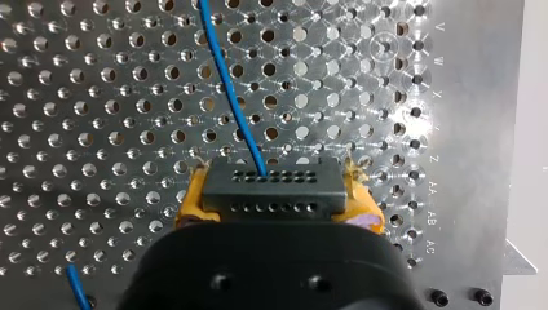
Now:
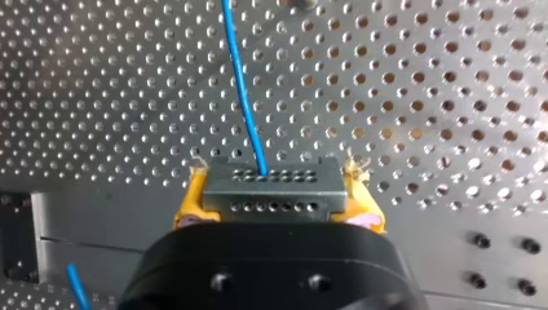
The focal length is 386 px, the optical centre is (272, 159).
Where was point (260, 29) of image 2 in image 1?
out of view
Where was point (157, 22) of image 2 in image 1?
out of view
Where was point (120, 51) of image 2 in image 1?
out of view
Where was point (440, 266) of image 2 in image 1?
out of view
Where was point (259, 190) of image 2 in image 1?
moved
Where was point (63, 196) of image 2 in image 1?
out of view
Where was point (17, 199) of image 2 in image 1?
out of view
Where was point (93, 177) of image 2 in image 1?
out of view
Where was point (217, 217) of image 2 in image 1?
moved
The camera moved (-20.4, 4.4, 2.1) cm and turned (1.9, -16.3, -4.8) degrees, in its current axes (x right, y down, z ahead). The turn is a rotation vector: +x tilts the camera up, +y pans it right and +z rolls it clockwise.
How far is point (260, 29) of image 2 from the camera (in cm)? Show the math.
Match in image 1: out of view, so can't triangulate
Estimated depth ≈ 30.7 cm
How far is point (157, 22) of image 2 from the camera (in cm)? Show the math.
Match in image 1: out of view, so can't triangulate
Estimated depth ≈ 33.2 cm
